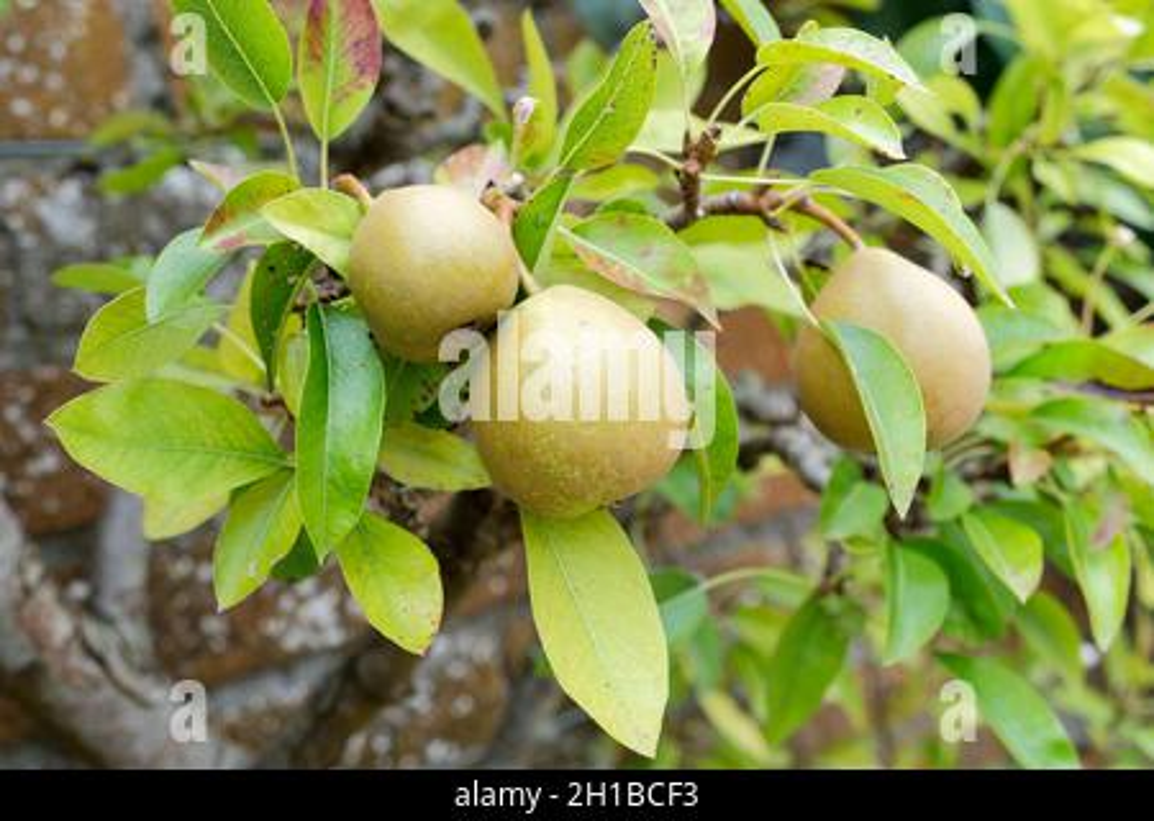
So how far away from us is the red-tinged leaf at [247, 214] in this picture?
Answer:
21.8 inches
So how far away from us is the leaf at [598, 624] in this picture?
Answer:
22.6 inches
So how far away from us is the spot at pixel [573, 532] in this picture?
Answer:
23.2 inches
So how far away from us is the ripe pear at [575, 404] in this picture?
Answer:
21.2 inches
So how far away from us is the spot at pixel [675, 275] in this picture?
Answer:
22.3 inches
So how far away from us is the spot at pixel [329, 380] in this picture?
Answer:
21.7 inches
